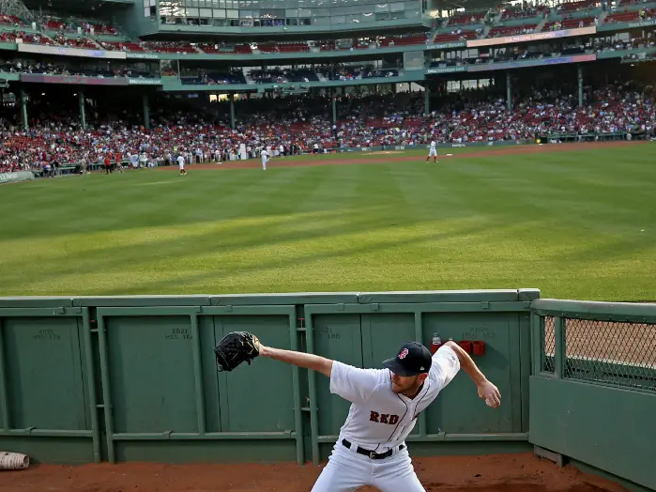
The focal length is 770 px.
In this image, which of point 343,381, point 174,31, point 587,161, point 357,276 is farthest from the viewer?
point 174,31

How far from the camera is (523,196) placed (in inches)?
965

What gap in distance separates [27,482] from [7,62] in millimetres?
61092

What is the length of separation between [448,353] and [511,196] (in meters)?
19.7

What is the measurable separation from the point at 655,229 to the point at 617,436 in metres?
12.5

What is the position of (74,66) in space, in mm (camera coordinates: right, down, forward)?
(-23286, -16517, 69498)

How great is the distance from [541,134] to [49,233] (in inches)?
1943

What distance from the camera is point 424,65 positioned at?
79.3 metres

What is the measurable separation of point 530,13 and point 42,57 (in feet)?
156

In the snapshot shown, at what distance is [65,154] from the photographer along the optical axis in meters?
55.7

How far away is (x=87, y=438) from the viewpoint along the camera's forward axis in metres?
8.07

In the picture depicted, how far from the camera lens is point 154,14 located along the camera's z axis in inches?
3016

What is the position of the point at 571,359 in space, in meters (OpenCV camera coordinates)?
(2.28, 1.06, 7.32)

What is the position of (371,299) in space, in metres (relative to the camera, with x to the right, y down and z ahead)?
(0.42, 0.53, 7.60)

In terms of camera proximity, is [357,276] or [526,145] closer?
[357,276]

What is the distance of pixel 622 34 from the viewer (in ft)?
241

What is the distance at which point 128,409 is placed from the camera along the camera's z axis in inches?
317

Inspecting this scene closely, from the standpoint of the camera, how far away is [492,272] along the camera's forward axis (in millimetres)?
14302

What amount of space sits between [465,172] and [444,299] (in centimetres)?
2764

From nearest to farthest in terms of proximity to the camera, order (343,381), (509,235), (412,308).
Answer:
(343,381)
(412,308)
(509,235)

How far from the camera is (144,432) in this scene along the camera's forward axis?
8.01 m

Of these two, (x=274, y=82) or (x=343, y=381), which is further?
(x=274, y=82)

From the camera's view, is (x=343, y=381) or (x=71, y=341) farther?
(x=71, y=341)
